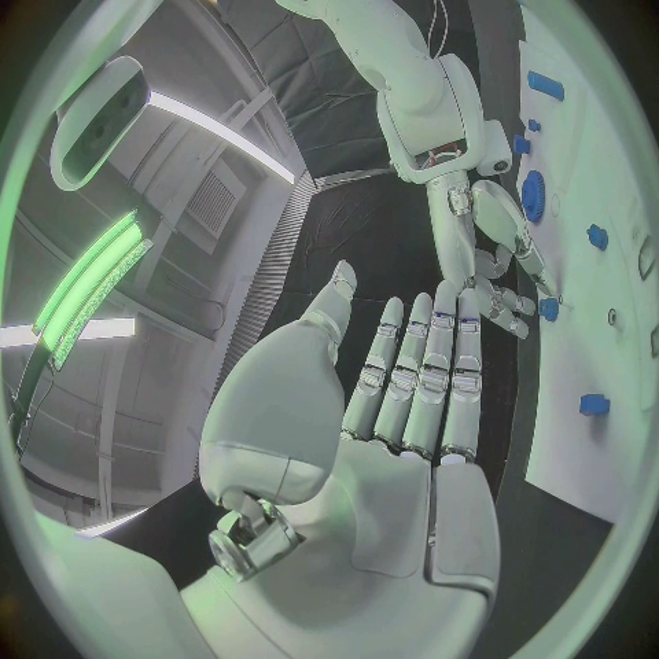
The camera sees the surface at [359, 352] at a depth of 0.80 m.
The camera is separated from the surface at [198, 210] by 1.48 m.
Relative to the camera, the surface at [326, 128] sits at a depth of 0.89 m.
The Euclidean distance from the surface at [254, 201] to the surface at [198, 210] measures 0.66 m.
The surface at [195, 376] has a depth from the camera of 1.58 m.
